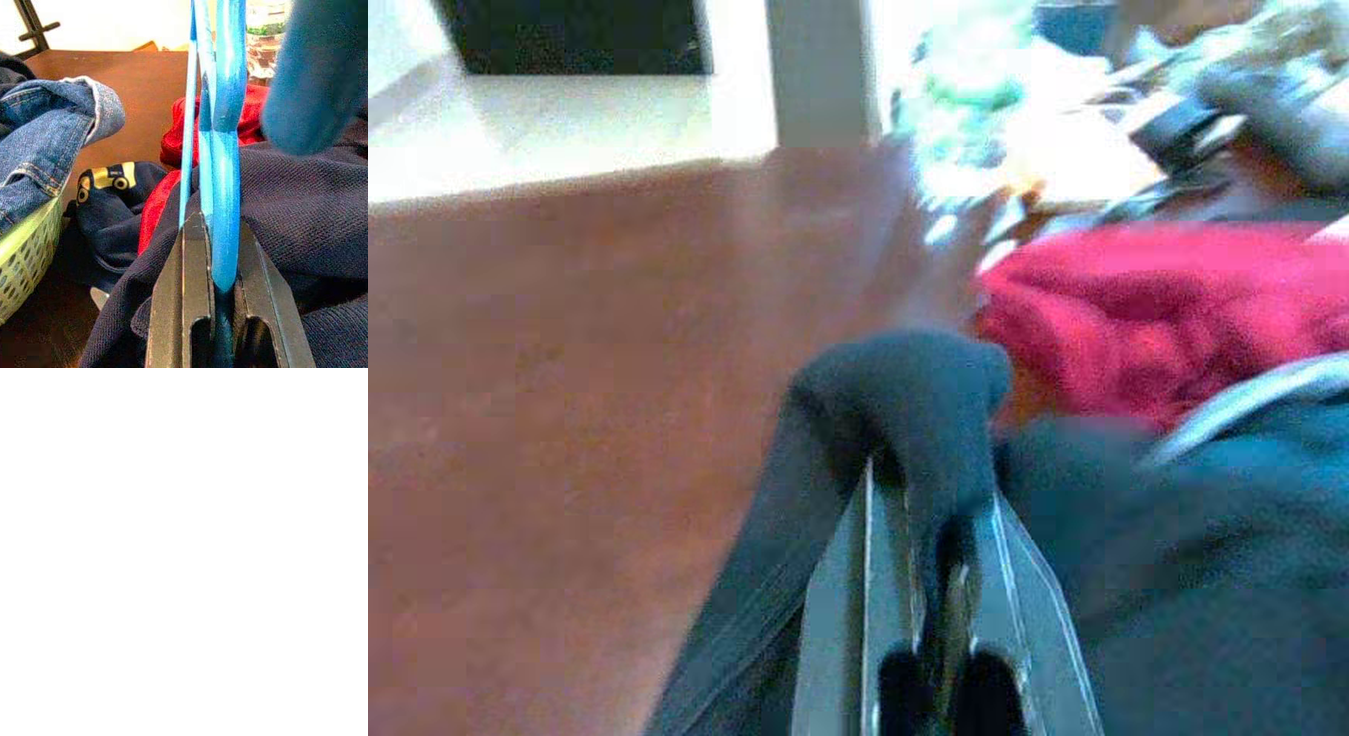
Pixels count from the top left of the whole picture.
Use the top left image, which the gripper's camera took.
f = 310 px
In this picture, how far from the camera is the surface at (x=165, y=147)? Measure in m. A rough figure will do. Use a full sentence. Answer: The z-distance from the camera to the surface at (x=165, y=147) is 0.30m.
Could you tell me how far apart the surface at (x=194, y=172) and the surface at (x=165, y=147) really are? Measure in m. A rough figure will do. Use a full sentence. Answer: A straight line from the surface at (x=194, y=172) to the surface at (x=165, y=147) would be 0.16m long.
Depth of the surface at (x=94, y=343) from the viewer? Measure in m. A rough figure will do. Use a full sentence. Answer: In this image, the depth of the surface at (x=94, y=343) is roughly 0.11m.
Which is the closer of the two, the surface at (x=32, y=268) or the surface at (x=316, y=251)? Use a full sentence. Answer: Comparing how far the surface at (x=32, y=268) and the surface at (x=316, y=251) are from the camera, the nearer is the surface at (x=316, y=251).
